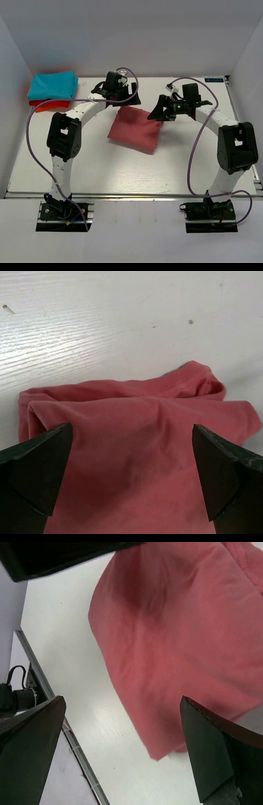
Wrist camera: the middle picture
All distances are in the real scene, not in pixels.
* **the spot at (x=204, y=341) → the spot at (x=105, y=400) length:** 17.6 centimetres
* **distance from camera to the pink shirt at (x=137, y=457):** 20.1 centimetres
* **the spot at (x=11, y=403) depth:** 20.7 centimetres
